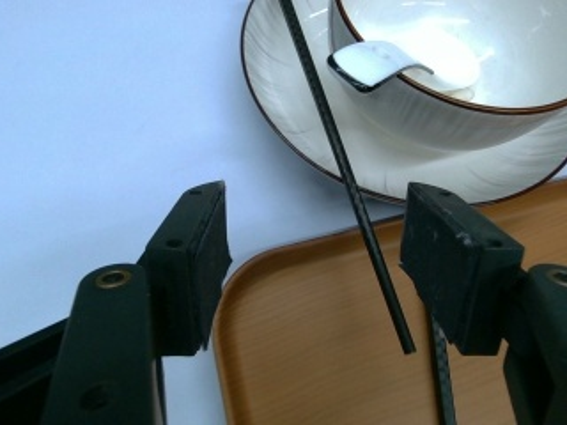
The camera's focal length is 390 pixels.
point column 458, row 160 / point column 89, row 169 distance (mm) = 187
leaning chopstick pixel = column 344, row 172
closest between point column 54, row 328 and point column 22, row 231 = point column 54, row 328
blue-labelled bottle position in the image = not in frame
